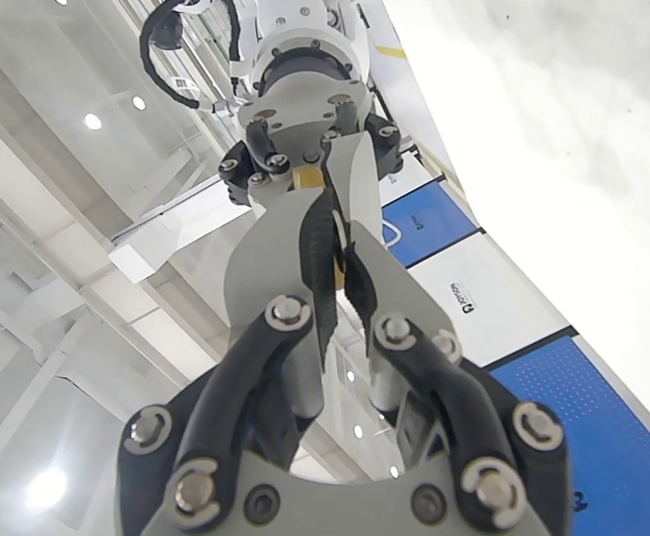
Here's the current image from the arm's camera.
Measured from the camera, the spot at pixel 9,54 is 3.5 m away.
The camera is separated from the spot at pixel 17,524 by 2.8 m.
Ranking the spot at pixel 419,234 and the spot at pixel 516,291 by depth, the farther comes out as the spot at pixel 419,234.
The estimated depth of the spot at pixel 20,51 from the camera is 3.6 m.
